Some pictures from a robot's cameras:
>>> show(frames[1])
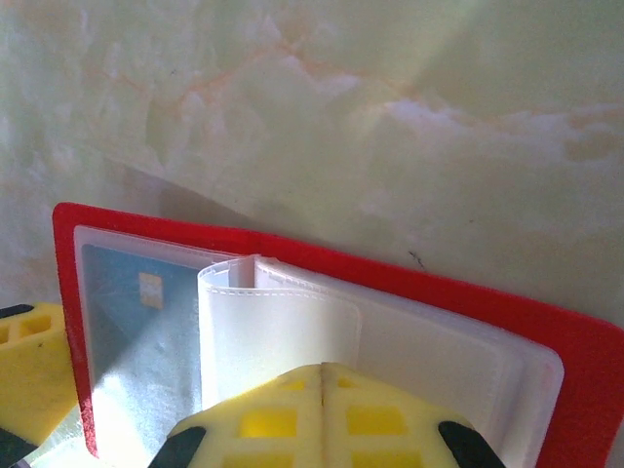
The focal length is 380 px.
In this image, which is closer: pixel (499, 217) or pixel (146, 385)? pixel (499, 217)
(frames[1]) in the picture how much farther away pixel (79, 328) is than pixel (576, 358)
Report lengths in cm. 6 centimetres
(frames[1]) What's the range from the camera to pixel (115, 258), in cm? 12 centimetres
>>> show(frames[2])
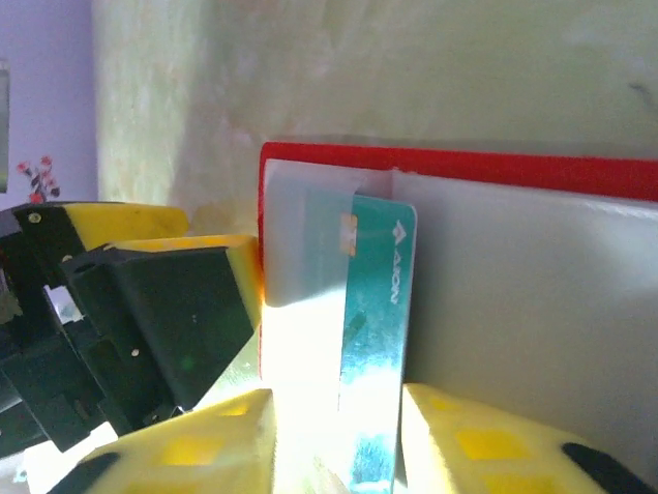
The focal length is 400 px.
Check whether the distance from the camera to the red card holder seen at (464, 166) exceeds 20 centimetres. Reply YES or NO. NO
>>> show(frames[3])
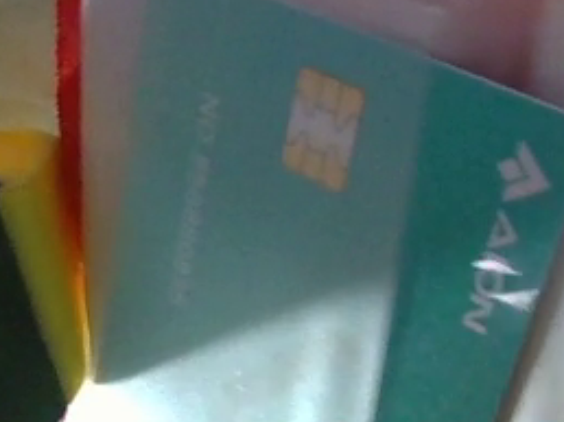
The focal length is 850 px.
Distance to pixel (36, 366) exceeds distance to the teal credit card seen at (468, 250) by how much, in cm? 3 centimetres
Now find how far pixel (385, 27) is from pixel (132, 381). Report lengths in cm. 7 centimetres
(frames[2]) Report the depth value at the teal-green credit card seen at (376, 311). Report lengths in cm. 10 centimetres
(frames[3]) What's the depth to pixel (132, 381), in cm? 13 centimetres
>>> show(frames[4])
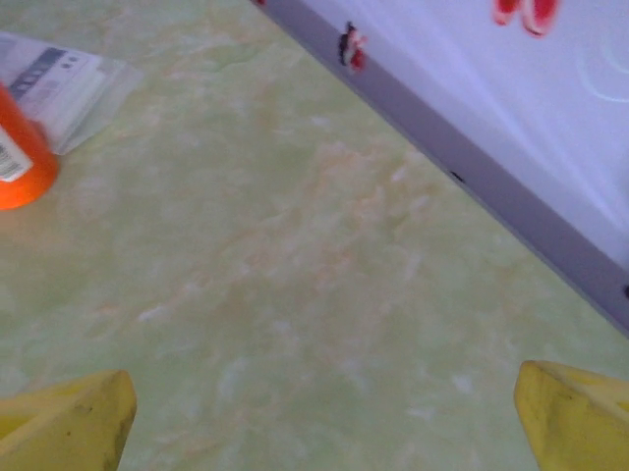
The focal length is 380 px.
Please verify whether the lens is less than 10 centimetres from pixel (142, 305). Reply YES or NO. NO
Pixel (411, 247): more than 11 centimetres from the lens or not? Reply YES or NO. YES
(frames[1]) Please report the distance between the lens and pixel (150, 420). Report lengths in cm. 13 centimetres
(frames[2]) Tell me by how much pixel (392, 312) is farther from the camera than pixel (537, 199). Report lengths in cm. 2 centimetres
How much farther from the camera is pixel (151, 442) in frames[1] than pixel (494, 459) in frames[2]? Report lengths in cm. 7 centimetres
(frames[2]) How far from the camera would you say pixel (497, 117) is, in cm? 9 centimetres
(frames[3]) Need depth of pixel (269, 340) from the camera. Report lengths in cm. 11 centimetres
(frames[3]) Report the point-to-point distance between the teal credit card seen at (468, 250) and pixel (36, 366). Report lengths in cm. 6 centimetres
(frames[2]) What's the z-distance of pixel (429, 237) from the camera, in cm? 10 centimetres
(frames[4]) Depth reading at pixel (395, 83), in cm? 34 centimetres
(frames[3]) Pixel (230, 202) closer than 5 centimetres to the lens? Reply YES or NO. NO
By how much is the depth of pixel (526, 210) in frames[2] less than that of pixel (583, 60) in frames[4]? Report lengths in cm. 14 centimetres
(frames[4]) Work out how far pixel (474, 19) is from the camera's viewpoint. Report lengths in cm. 26 centimetres
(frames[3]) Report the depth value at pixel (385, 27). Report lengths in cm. 9 centimetres
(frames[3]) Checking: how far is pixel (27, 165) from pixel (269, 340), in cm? 4 centimetres
